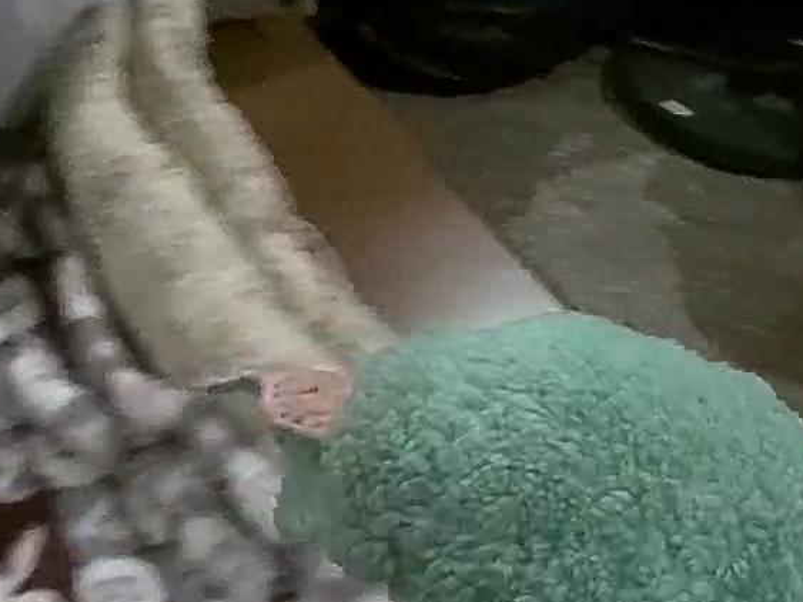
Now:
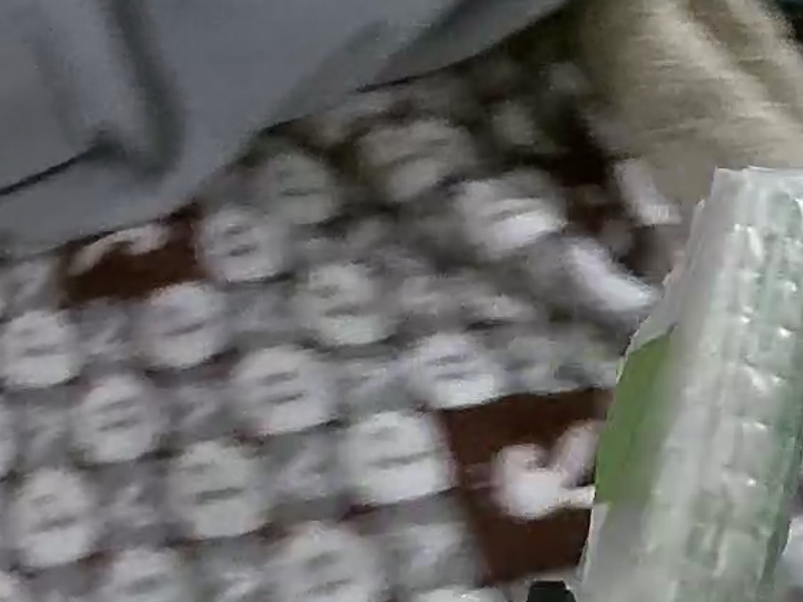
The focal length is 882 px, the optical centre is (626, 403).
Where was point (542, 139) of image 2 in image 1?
[23, 243]
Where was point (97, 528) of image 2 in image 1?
out of view
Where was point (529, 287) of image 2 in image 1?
out of view
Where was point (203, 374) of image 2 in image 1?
out of view
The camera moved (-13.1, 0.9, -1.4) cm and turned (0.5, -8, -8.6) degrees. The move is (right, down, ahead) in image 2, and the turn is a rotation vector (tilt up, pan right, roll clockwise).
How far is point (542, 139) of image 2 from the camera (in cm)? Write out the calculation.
Match in image 1: (23, 243)
Lens distortion: too large to triangulate
Depth by eye: about 28.6 cm
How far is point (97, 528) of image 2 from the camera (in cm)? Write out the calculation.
Match in image 1: out of view, so can't triangulate
Depth by eye: about 19.8 cm
